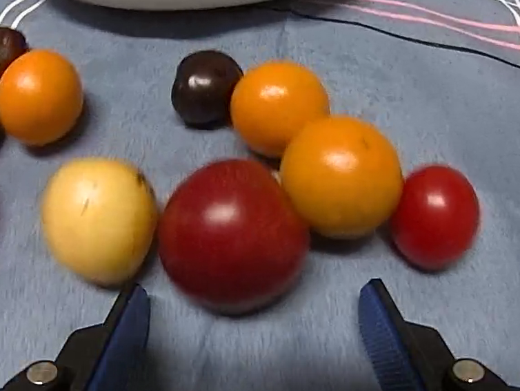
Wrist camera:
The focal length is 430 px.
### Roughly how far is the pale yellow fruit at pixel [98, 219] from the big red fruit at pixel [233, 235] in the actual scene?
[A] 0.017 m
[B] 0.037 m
[B] 0.037 m

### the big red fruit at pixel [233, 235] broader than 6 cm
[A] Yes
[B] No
[B] No

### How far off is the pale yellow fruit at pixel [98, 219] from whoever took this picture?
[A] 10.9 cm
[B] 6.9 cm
[A] 10.9 cm

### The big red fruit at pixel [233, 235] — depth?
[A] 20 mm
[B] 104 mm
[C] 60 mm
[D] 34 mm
[B] 104 mm

